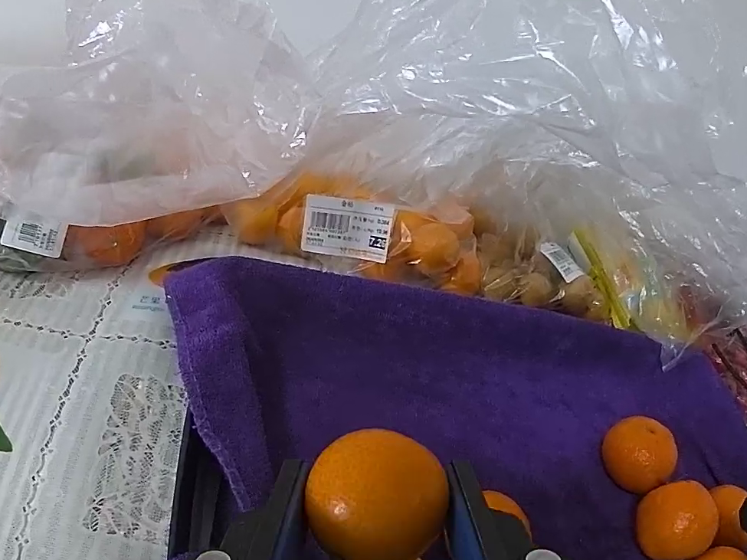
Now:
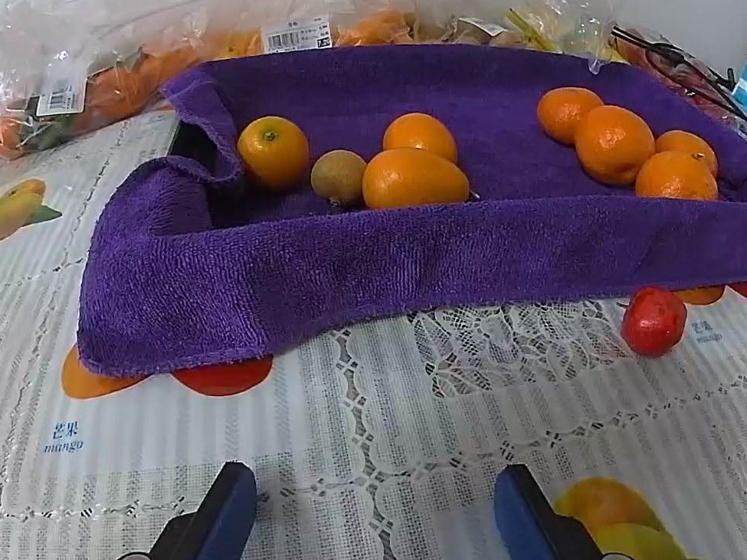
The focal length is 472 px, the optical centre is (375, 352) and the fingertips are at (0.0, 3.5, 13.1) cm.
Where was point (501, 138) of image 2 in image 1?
[559, 472]
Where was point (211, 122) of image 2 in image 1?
[229, 441]
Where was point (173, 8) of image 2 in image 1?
[210, 158]
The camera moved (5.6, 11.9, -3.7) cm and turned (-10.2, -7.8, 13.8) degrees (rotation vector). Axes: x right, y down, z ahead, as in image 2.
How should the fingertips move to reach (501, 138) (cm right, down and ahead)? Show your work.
Match in image 1: (559, 472)
Lens distortion: too large to triangulate
Estimated depth ≈ 24.5 cm
Right of the camera ≈ 7.3 cm
Down from the camera ≈ -12.4 cm
From the fingertips = (right, down, depth) − fingertips = (7.3, -12.4, 24.5) − (0.0, 3.5, 13.1) = (7.3, -15.9, 11.4) cm
Between the fingers? no
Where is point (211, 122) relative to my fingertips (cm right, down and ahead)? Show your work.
Match in image 1: (229, 441)
Lens distortion: too large to triangulate
Estimated depth ≈ 18.9 cm
Right of the camera ≈ -7.6 cm
Down from the camera ≈ -10.6 cm
From the fingertips = (right, down, depth) − fingertips = (-7.6, -10.6, 18.9) − (0.0, 3.5, 13.1) = (-7.6, -14.1, 5.8) cm
Between the fingers? no
